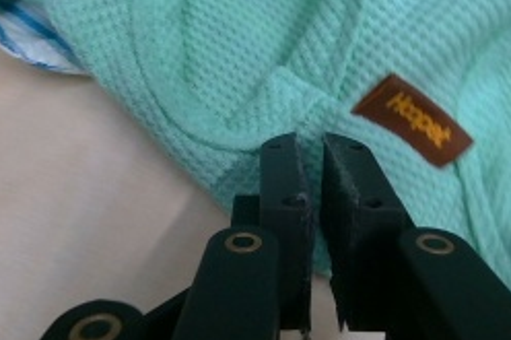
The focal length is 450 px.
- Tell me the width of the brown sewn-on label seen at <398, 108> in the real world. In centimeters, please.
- I'd estimate 1.1 cm.
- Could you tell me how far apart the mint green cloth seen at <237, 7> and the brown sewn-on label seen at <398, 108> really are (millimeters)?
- Roughly 47 mm in a straight line.
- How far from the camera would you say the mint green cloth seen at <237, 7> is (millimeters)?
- It's about 112 mm away.
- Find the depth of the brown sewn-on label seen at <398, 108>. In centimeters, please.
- Maybe 10.3 cm.
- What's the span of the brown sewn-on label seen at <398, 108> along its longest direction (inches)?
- close to 1.0 in
